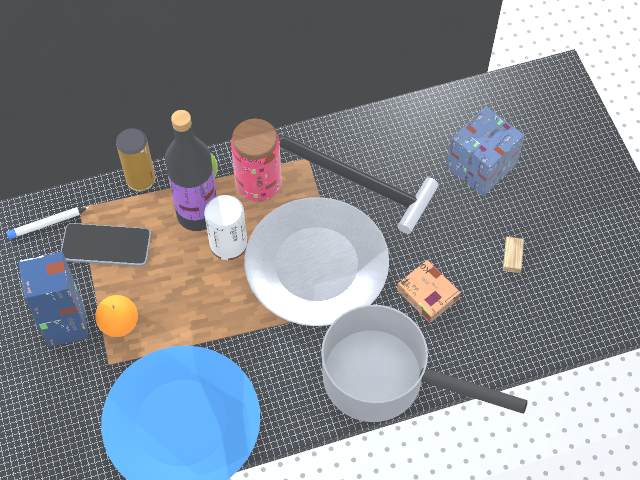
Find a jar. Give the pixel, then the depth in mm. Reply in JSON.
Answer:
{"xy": [256, 159], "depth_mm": 2007}

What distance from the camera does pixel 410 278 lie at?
203.2 cm

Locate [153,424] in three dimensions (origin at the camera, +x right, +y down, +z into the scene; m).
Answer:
(-0.271, 0.300, 1.931)

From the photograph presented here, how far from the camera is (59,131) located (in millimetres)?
2546

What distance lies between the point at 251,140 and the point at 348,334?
367mm

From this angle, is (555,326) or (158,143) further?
(158,143)

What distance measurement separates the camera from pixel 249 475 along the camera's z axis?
280.7 centimetres

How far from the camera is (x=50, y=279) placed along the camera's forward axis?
1.845 metres

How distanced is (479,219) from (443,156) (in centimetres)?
14.5

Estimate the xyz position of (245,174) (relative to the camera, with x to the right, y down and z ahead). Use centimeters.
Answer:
(-12.9, -11.3, 205.0)

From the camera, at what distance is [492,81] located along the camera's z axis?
7.417 ft

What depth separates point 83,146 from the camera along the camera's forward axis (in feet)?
8.598

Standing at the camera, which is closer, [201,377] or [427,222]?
[201,377]

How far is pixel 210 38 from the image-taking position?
7.989 ft

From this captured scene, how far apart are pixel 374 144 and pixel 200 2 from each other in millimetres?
464

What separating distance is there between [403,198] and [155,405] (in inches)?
22.33

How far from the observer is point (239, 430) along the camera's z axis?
1919 mm

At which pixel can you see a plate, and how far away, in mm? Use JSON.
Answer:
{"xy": [316, 260], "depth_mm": 2071}

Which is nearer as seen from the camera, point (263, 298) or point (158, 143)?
point (263, 298)
